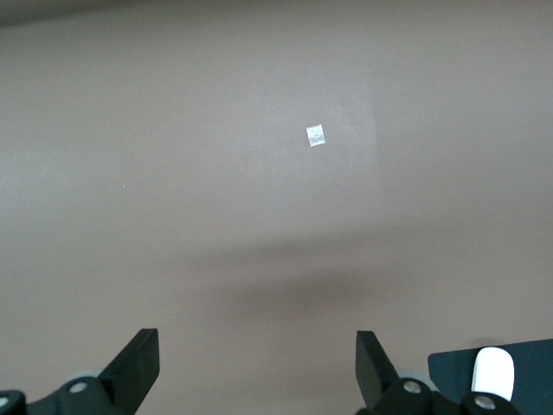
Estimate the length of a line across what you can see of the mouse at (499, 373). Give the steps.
Real size: about 6.2 cm
Edges: (473, 369), (514, 376)
Size in the image = sqrt((514 - 473)^2 + (376 - 369)^2) = 42 px
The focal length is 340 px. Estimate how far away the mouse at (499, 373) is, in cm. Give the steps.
Distance = focal length * real size / size in the image = 340 * 6.2 / 42 = 50.2 cm
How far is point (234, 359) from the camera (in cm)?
56.8
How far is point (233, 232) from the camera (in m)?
0.547
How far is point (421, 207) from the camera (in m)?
0.524
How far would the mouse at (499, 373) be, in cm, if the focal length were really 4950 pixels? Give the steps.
Distance = focal length * real size / size in the image = 4950 * 6.2 / 42 = 730.7 cm
